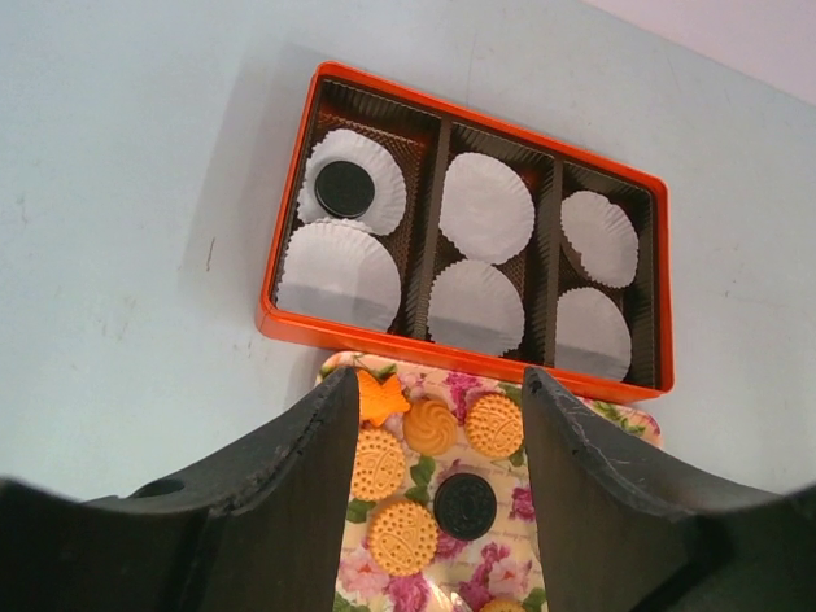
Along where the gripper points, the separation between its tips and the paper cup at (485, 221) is 276mm.
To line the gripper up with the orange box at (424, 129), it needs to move 14mm left.
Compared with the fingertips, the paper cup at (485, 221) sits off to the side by 36mm right.
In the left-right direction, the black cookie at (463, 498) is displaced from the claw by 15mm right.
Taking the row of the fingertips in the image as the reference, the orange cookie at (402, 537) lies below it.
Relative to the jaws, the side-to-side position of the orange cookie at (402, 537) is 27mm left.
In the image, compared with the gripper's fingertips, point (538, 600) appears lower.
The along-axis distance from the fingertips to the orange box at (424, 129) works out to 324mm.
